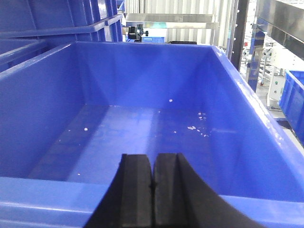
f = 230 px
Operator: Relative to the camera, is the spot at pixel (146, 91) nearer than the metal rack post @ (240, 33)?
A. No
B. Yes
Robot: B. Yes
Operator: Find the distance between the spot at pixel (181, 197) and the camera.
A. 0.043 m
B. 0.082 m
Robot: B. 0.082 m
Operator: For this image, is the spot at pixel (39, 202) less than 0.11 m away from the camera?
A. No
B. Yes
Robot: A. No
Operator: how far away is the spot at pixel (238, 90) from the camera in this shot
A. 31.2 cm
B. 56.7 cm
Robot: A. 31.2 cm
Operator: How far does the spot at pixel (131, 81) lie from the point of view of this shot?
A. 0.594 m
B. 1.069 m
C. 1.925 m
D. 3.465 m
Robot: A. 0.594 m
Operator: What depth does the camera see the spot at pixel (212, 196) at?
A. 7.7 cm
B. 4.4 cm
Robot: A. 7.7 cm
